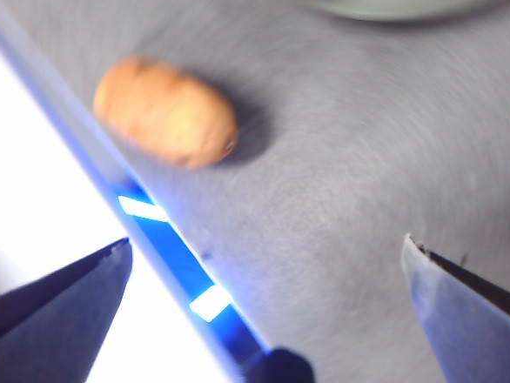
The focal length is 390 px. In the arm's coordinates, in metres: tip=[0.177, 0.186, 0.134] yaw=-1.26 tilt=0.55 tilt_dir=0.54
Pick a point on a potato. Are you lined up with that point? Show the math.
Potato: pixel (164, 113)
Spot straight below the gripper: (299, 243)
Gap right in the image ~ -0.075 m
Gap up in the image ~ 0.073 m
Image right, in the arm's axes = (cos(yaw), sin(yaw)) = (cos(-1.26), sin(-1.26)) = (0.306, -0.952)
Image up, in the arm's axes = (-sin(yaw), cos(yaw)) = (0.952, 0.306)
Move = gap right * image right + gap up * image up = -0.075 * (0.306, -0.952) + 0.073 * (0.952, 0.306) = (0.047, 0.094) m
New position = tip + move = (0.177, 0.186) + (0.047, 0.094) = (0.224, 0.280) m
Distance to move = sqrt(0.047**2 + 0.094**2) = 0.105 m
Lined up (within 0.02 m)? 0.105 >= 0.02, so no
